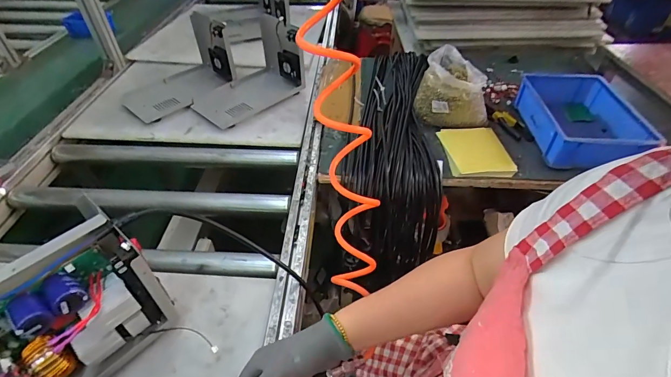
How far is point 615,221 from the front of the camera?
22.7cm

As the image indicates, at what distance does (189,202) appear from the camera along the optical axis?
2.449 ft

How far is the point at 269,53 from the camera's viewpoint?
102.1 cm

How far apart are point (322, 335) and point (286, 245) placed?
26.4 centimetres

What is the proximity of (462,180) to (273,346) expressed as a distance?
1.784 ft

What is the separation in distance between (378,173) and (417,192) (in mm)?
109

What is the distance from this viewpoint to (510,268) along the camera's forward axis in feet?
0.96

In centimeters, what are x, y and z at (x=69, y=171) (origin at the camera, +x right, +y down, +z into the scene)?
(-63.1, -4.0, 85.1)

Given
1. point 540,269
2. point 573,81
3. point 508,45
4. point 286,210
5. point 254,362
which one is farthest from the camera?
point 508,45

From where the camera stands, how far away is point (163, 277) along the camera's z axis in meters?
0.58

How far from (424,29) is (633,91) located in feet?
2.27

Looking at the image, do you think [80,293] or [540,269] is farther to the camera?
[80,293]

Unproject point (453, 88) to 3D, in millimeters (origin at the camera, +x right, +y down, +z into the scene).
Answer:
(270, -228, 817)

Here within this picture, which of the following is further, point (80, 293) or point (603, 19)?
point (603, 19)

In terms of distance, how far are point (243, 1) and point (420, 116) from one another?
3.734ft

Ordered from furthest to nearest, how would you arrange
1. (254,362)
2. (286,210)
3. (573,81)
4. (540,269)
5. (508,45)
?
(508,45), (573,81), (286,210), (254,362), (540,269)

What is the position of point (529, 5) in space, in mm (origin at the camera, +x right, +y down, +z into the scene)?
(631, -596, 1166)

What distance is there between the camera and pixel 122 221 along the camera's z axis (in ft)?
1.48

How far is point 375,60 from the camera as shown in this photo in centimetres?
117.5

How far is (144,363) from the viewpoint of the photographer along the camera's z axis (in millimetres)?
489

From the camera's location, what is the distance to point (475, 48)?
3.914 feet

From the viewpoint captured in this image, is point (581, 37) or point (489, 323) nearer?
point (489, 323)

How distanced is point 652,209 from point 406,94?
2.651 feet
